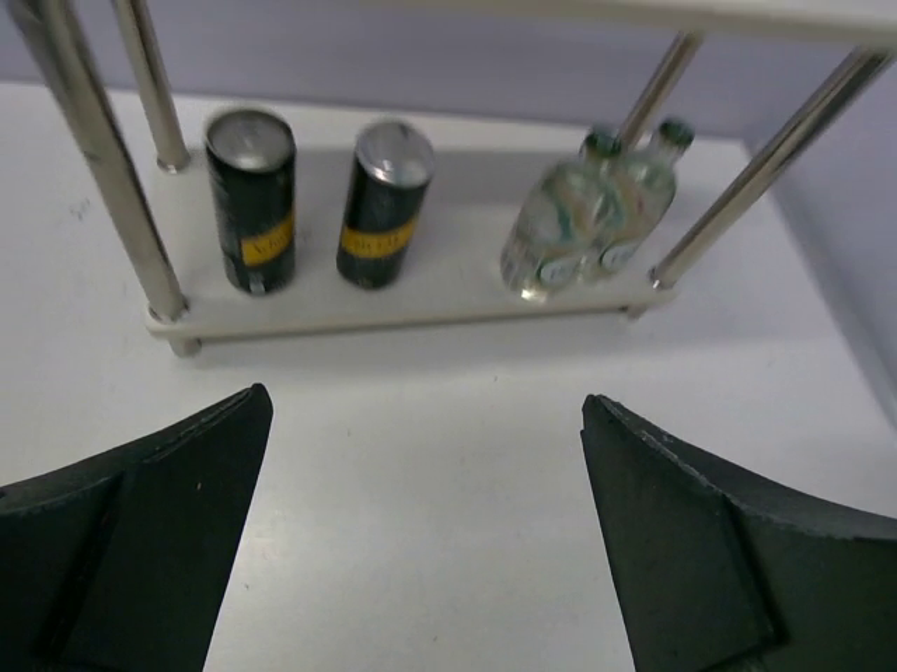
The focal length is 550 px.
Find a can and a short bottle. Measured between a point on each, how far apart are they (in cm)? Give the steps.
Can: pixel (394, 164), depth ≈ 36.2 cm
Short bottle: pixel (575, 209), depth ≈ 41.0 cm
Gap in the image plane ≈ 13.2 cm
Depth gap = 41.0 − 36.2 = 4.8 cm
Straight-line distance = √(gap in the image plane² + depth gap²) = √(13.2² + 4.8²) = 14.0 cm
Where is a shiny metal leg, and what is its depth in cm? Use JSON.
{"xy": [864, 63], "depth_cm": 34.1}
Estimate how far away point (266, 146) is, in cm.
34.5
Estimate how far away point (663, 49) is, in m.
0.665
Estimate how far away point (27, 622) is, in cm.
6.5
